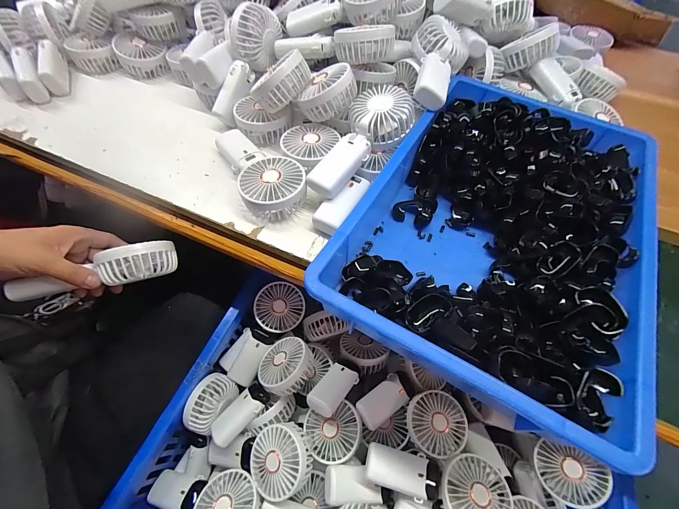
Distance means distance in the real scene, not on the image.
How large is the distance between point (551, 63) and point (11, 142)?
0.895 metres

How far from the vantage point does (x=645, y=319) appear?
0.260 m

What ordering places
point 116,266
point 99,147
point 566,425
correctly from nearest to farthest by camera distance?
1. point 566,425
2. point 116,266
3. point 99,147

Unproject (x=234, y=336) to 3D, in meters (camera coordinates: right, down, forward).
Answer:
(-0.193, 0.150, 0.546)

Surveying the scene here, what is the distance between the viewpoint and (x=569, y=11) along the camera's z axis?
692mm

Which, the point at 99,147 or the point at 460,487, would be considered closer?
the point at 460,487

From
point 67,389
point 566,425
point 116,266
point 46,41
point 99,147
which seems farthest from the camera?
point 46,41

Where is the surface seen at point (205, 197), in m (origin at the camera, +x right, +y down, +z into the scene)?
(-0.186, -0.080, 0.412)

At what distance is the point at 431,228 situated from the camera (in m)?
0.388

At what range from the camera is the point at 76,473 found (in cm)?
37.2

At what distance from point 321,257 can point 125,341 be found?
0.375m

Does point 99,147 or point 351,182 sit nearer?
point 351,182

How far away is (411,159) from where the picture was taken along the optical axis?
0.415m

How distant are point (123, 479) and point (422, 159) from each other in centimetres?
58.8

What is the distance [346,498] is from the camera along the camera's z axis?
390 millimetres

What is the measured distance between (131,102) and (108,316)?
38.5cm

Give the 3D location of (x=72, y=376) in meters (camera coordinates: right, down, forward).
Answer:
(-0.354, 0.162, 0.393)

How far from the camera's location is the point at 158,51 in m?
0.555

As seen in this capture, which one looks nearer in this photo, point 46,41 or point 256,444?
point 256,444

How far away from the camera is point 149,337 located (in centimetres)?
46.4

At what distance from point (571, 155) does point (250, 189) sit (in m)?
0.392

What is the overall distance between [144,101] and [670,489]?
1.760m

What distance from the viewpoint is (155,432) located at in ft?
1.385
